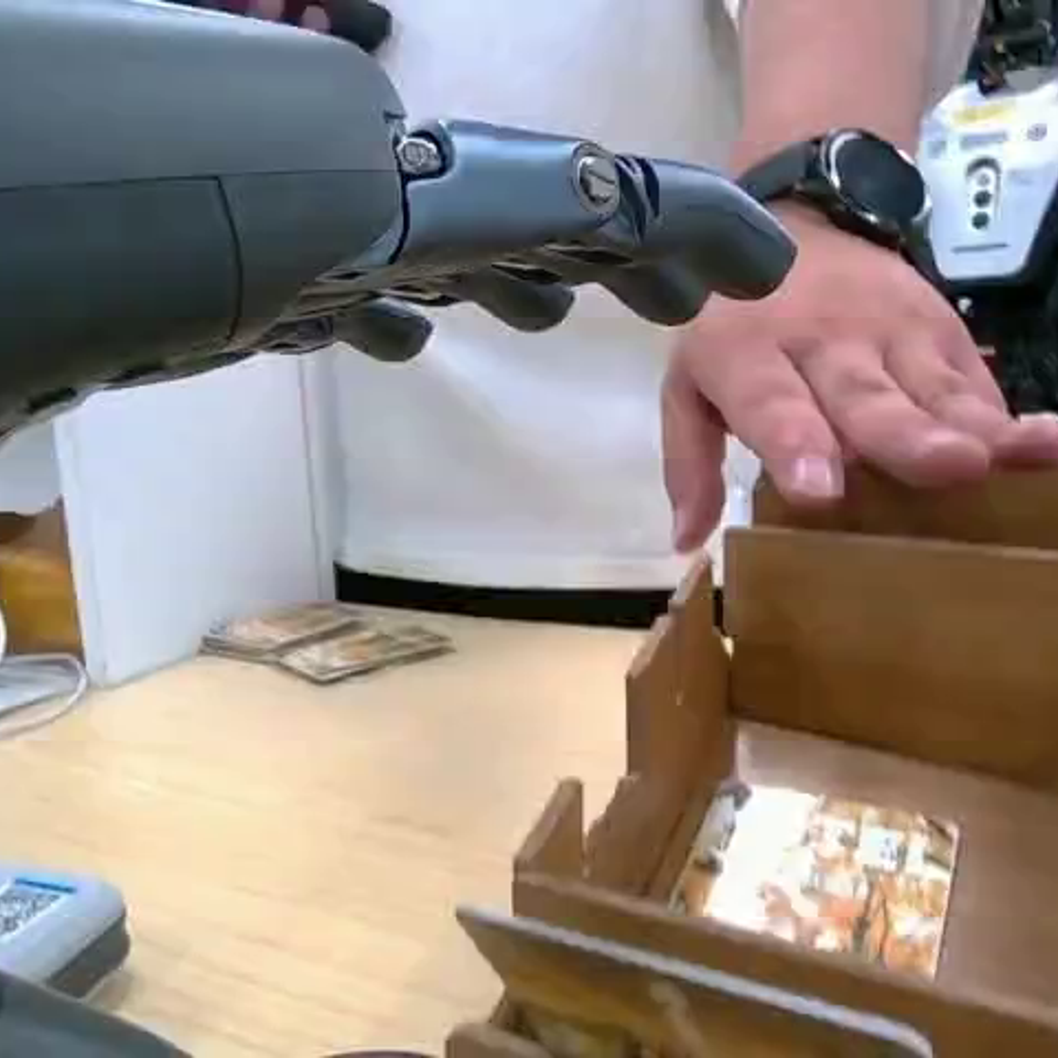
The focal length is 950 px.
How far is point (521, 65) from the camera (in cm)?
56.5
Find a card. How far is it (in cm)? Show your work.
Location: (821, 871)
Opposite edges: (700, 837), (947, 902)
Size in pixels = √((947 − 700)² + (902 − 837)²) = 255 px
Real size ≈ 5.0 cm
Depth = focal length × real size ÷ size in pixels = 950 × 5.0 ÷ 255 = 18.6 cm
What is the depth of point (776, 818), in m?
0.21
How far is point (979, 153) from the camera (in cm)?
170.6
